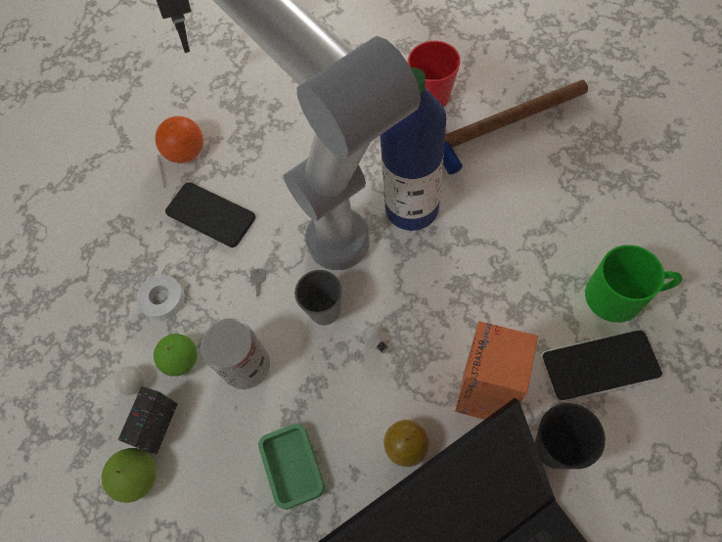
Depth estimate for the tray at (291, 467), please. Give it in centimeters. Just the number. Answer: 88.3
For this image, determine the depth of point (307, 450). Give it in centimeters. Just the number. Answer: 87.1
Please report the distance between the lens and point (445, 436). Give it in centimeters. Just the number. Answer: 88.8
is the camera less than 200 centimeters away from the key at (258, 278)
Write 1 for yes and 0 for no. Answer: 1
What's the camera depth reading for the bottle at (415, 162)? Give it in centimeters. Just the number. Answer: 84.5
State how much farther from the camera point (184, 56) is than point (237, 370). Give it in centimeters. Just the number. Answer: 36.4
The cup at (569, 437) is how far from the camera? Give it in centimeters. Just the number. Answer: 87.2
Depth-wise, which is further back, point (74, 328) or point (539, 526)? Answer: point (74, 328)
